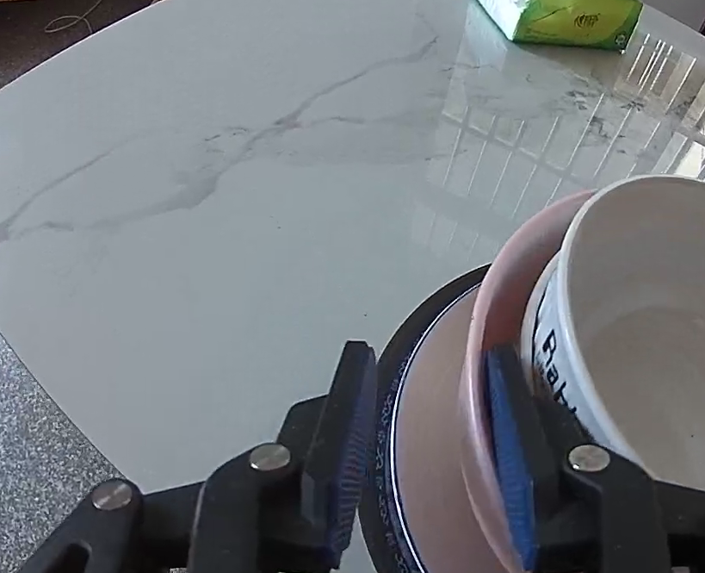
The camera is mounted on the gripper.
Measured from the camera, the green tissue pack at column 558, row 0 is 357 mm away.
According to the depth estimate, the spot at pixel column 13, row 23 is 1503 mm from the camera.
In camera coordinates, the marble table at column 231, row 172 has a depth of 276 mm.
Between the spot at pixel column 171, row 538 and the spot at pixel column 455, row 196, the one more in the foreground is the spot at pixel column 171, row 538.
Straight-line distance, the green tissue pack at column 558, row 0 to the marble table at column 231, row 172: 297 mm.
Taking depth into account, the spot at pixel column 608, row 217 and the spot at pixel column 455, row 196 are 158 mm apart.
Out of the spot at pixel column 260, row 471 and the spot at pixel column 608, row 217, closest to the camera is the spot at pixel column 260, row 471.
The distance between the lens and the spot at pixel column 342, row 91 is 325 mm.
